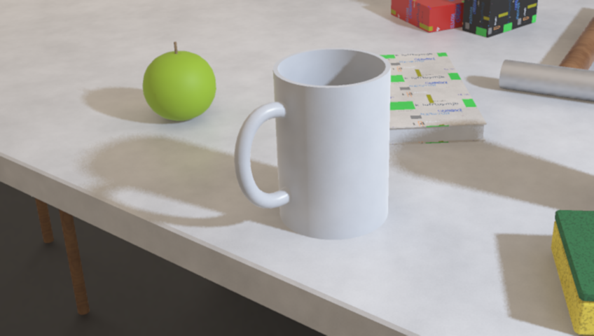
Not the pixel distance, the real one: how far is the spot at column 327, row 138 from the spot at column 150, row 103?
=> 249 mm
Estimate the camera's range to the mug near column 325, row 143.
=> 504 mm
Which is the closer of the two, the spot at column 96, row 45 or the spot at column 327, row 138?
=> the spot at column 327, row 138
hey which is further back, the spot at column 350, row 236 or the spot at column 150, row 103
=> the spot at column 150, row 103
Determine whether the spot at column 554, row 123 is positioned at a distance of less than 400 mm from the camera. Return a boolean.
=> false
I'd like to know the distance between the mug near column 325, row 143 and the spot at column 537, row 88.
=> 311 mm
